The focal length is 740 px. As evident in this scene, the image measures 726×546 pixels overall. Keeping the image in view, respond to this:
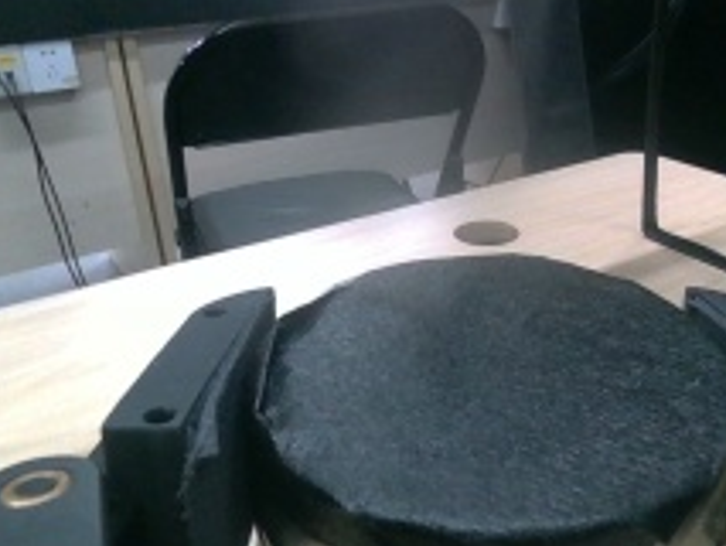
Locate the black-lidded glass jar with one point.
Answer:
(499, 397)

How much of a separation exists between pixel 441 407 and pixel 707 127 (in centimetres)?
162.6

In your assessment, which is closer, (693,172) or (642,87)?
(693,172)

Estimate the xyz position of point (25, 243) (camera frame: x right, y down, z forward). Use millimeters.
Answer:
(-649, -55, 1469)

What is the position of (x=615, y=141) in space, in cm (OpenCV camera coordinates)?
(55.0, -28.5, 158.4)

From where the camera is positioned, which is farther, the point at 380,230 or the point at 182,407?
the point at 380,230

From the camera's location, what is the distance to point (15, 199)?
4.699ft

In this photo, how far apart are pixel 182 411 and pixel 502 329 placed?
3.2cm

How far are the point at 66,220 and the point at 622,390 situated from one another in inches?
61.28

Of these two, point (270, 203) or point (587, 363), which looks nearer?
point (587, 363)

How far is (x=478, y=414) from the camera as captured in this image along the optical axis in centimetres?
6.4

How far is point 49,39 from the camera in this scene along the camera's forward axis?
137 millimetres

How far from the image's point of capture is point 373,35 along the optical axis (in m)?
0.929

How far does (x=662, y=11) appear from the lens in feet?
1.551

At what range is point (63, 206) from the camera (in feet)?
4.876

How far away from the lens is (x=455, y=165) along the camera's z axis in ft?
3.720

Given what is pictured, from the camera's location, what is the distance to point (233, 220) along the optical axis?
1189 mm

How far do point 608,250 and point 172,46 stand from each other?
1.192 m
